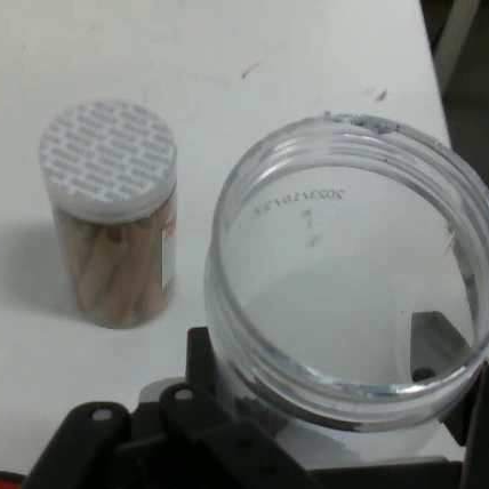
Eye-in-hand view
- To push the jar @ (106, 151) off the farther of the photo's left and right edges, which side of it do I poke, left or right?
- left
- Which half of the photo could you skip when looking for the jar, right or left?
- right
